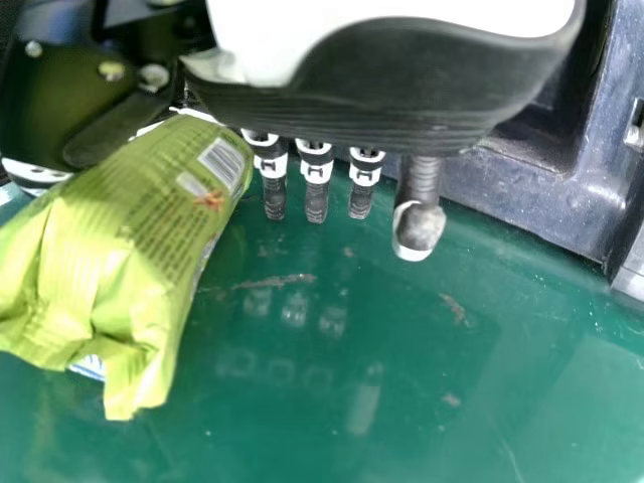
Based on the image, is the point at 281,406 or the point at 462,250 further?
the point at 462,250

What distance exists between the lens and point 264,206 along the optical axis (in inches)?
7.73

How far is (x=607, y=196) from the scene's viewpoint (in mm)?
182

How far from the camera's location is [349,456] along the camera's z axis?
8.9cm

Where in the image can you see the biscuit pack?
(132, 231)

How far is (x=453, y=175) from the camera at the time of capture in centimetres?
22.8

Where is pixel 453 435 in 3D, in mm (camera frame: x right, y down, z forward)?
(30, 58, 99)

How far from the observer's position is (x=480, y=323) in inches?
5.75

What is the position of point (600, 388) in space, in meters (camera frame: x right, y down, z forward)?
(0.098, 0.060, 0.121)

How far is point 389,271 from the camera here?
0.554 feet

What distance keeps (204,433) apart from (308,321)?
55 mm

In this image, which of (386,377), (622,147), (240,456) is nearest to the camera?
(240,456)

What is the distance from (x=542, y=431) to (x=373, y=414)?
0.184 feet

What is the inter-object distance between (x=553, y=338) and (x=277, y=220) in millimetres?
141

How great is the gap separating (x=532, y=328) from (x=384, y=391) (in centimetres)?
7.8

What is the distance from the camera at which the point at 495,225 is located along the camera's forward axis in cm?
21.9

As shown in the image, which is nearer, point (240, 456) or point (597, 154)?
point (240, 456)

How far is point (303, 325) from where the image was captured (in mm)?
130
